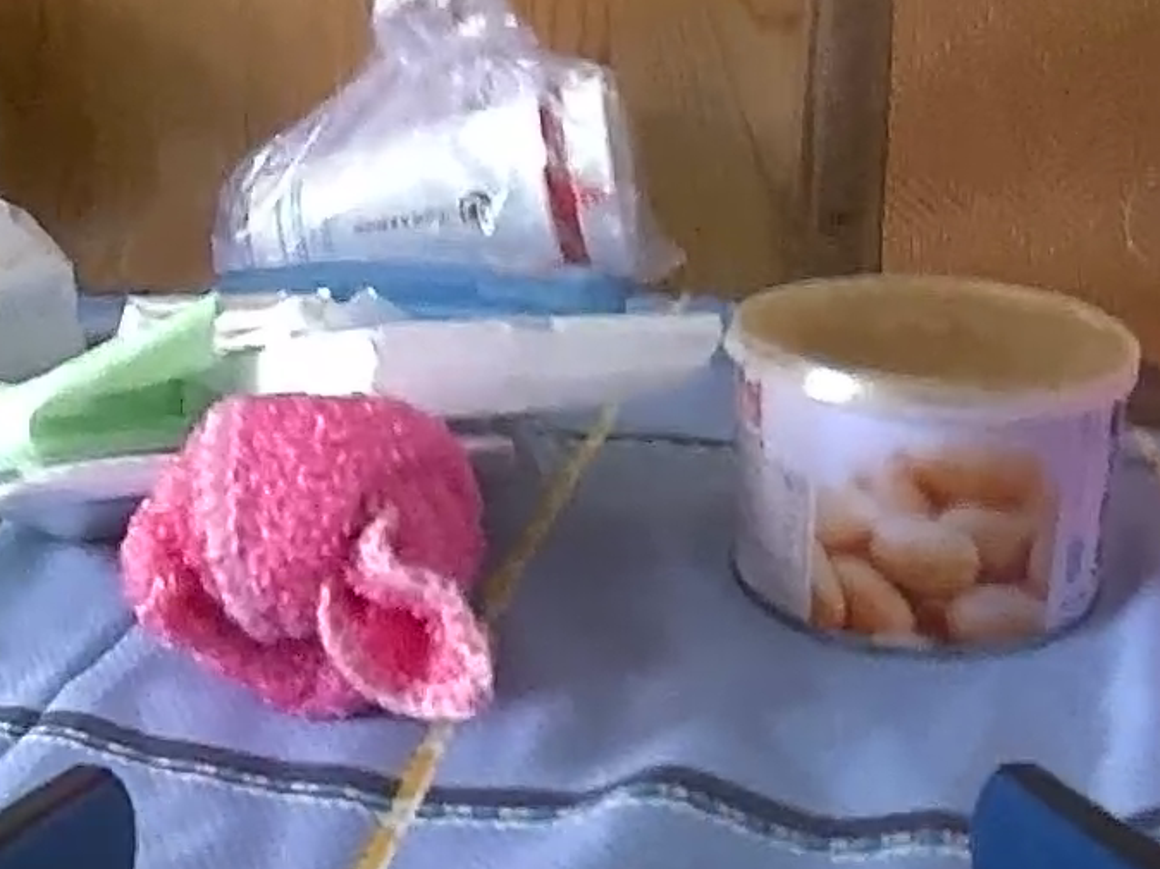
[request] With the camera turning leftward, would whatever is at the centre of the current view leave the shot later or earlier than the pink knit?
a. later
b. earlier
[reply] b.
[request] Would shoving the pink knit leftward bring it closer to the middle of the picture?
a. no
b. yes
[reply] a.
